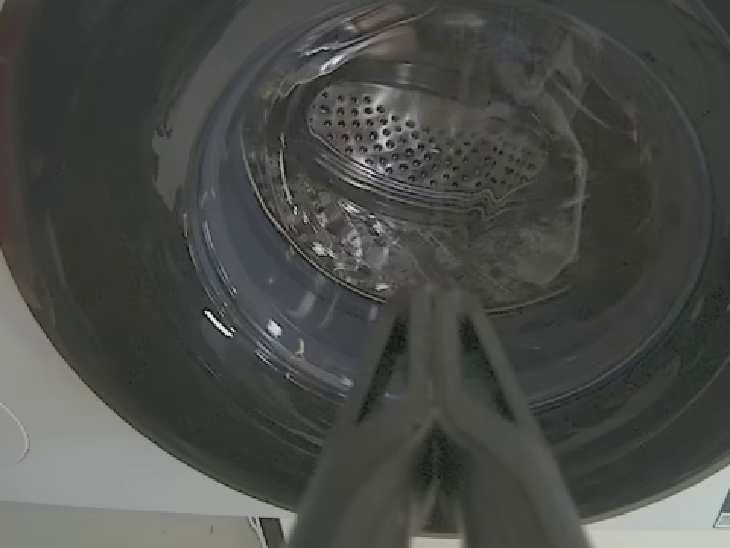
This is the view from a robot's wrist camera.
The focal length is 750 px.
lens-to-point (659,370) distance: 0.470 metres.
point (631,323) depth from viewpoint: 0.469 metres.
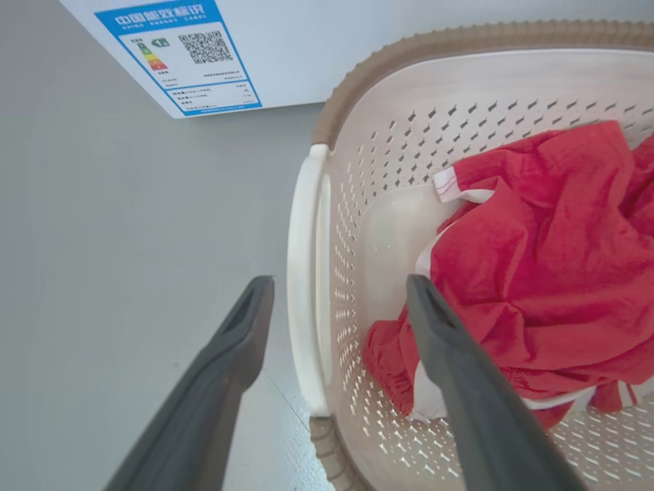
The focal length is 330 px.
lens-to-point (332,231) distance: 0.168 metres.
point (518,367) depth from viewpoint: 0.200 metres.
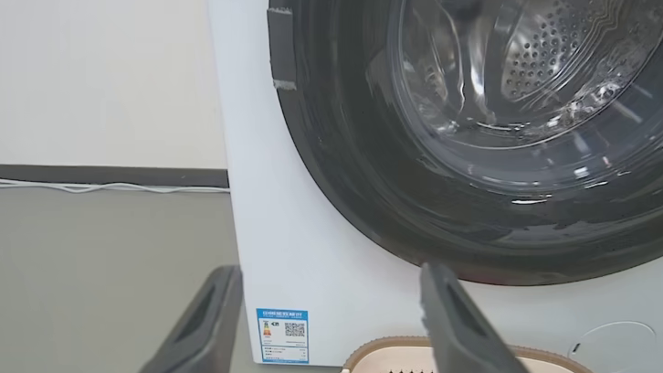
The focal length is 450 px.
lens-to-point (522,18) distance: 0.425 metres.
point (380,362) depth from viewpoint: 0.520 metres.
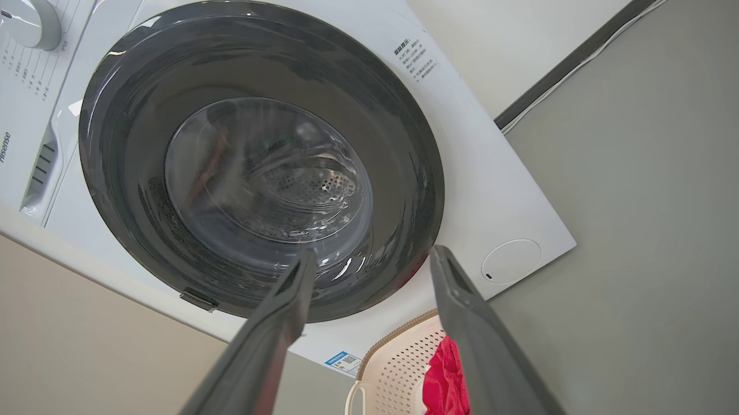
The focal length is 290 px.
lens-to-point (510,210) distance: 0.463 metres.
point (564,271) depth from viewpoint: 0.516 metres.
